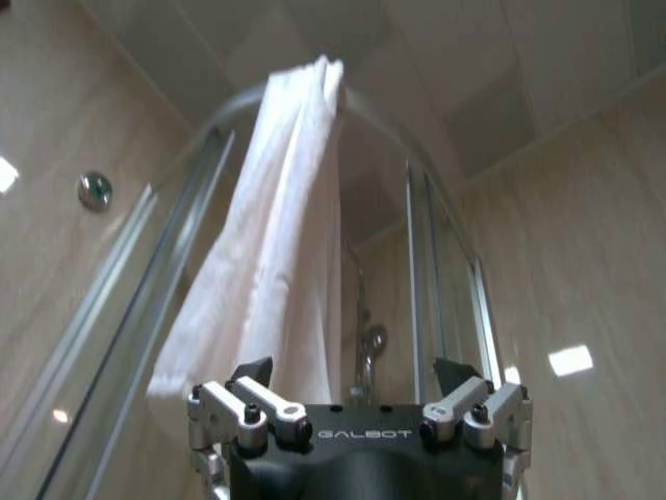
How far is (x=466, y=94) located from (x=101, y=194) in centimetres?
127.0

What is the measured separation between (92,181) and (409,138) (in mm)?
964

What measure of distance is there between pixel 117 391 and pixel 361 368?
0.888 meters

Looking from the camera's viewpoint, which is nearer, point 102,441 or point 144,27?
point 102,441

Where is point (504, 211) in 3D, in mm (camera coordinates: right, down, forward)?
(638, -125, 1273)

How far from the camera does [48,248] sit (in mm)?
892

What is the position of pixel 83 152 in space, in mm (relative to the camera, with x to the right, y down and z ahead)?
(-782, -241, 1042)

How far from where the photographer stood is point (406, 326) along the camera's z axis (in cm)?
127.9

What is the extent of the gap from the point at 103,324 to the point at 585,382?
1261mm

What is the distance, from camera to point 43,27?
1059 millimetres

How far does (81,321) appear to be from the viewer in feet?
2.888

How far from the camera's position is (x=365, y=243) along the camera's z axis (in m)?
1.659

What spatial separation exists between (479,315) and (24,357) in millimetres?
1234

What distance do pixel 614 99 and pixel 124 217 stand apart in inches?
68.25

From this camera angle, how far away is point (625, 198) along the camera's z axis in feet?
3.354

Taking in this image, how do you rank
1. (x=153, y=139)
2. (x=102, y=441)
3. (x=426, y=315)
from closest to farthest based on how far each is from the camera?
1. (x=102, y=441)
2. (x=426, y=315)
3. (x=153, y=139)

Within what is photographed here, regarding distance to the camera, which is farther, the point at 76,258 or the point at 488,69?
the point at 488,69

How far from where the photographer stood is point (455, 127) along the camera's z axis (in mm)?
1329

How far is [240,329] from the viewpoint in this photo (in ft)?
1.298

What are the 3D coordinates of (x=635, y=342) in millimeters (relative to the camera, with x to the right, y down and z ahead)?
(745, 160, 832)

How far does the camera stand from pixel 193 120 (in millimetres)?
1386

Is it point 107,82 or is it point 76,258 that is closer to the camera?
point 76,258

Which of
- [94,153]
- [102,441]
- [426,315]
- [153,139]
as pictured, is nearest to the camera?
[102,441]
